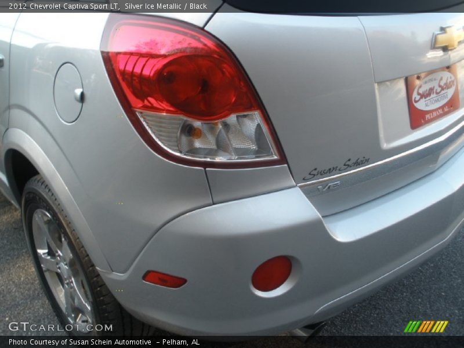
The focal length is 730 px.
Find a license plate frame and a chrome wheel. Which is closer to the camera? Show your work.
License plate frame: pixel (432, 95), depth ≈ 235.0 cm
Chrome wheel: pixel (62, 271), depth ≈ 265.9 cm
Depths: 235.0 < 265.9
Closer: license plate frame
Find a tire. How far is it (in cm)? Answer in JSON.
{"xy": [70, 270], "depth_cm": 256.5}
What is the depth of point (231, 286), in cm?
208.9
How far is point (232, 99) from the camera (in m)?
2.03
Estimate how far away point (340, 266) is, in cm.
218.1
